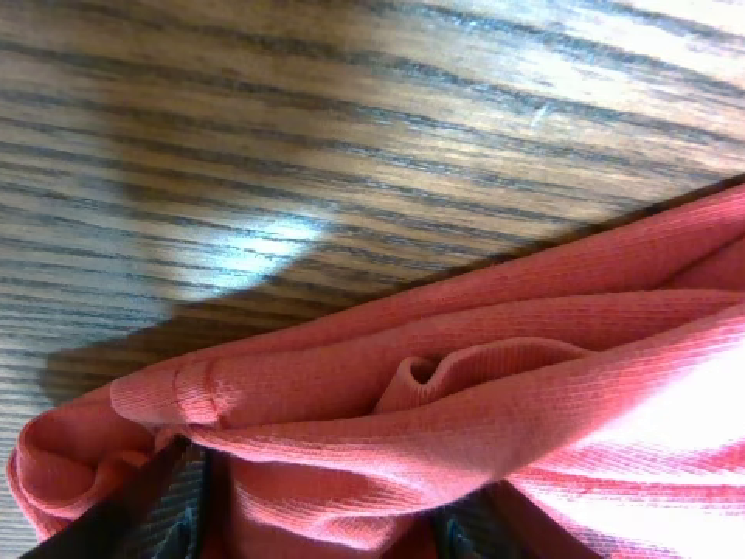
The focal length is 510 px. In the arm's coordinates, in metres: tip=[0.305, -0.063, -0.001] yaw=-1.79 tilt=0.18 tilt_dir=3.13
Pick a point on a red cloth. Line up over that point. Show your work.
Red cloth: at (592, 371)
Spot straight below the gripper: (317, 459)
Error right in the picture: about 0.033 m
Error up in the picture: about 0.038 m
Picture right, in the arm's axes = (cos(yaw), sin(yaw)) = (cos(-1.79), sin(-1.79)) = (-0.217, -0.976)
Picture up, in the arm's axes = (-sin(yaw), cos(yaw)) = (0.976, -0.217)
Move = error right * picture right + error up * picture up = 0.033 * (-0.217, -0.976) + 0.038 * (0.976, -0.217) = (0.030, -0.040) m
Goal = tip + move = (0.305, -0.063) + (0.030, -0.040) = (0.335, -0.103) m
Distance to move = sqrt(0.030^2 + (-0.040)^2) = 0.050 m
Lined up before the move (within 0.02 m)? 0.050 >= 0.02, so no
